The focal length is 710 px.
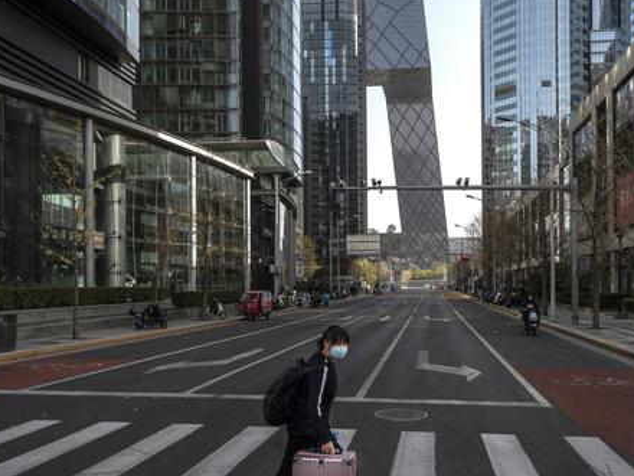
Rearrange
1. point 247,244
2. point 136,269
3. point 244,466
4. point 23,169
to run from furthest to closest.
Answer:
1. point 247,244
2. point 136,269
3. point 23,169
4. point 244,466

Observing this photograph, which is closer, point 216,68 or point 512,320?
point 512,320

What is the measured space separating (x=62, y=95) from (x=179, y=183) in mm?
15857

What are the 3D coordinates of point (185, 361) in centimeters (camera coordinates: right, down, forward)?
(-340, 319, 1861)

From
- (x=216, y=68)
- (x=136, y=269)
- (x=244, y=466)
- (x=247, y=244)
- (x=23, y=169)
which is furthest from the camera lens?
(x=216, y=68)

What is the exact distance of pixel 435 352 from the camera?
67.3 ft

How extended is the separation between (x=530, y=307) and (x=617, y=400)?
16.2 m

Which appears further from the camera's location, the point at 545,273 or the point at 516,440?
the point at 545,273

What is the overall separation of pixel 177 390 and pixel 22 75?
30.9m

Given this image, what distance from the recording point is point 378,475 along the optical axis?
725 cm

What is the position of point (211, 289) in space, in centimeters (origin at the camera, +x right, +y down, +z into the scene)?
(-824, 399, 5605)

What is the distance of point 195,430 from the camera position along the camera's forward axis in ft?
31.5

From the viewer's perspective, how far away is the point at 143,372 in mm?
16191

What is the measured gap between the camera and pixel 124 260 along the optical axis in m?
44.9

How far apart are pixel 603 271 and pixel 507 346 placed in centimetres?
4001

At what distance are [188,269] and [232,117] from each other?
1145 inches

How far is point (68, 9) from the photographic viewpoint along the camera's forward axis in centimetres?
4079

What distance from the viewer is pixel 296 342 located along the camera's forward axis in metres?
24.3

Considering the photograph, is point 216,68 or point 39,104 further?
point 216,68

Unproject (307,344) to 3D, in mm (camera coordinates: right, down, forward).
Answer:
(-297, 3482, 23408)

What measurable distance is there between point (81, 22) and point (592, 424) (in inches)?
1598

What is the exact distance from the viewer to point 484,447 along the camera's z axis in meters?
8.47

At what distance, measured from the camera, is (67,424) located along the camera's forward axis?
10178 millimetres
